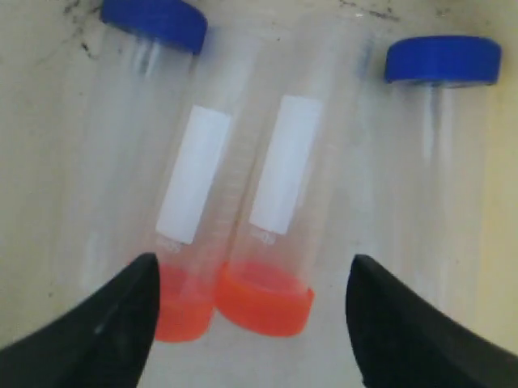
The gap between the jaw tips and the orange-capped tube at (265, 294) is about 1.6cm.
